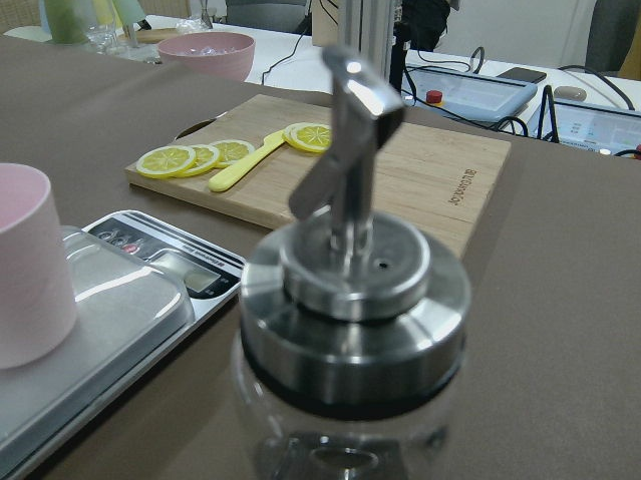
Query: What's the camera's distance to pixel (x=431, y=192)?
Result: 416 millimetres
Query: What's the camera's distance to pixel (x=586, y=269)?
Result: 357 millimetres
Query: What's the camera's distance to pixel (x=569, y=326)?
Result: 310 millimetres
